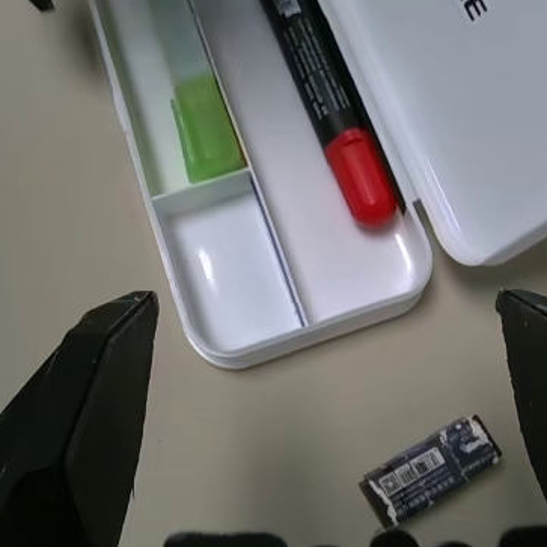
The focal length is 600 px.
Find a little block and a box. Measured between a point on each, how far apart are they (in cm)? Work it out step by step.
Little block: at (430, 469), depth ~ 17.9 cm
Box: at (321, 329), depth ~ 19.5 cm
Offset across the image ~ 5.2 cm
Depth offset = 19.5 - 17.9 = 1.6 cm
Distance = sqrt(offset across the image**2 + depth offset**2) = sqrt(5.2**2 + 1.6**2) = 5.4 cm
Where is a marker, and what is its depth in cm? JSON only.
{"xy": [321, 85], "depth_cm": 21.6}
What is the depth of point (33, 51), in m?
0.24
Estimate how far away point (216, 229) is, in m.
0.21
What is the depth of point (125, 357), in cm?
10.2
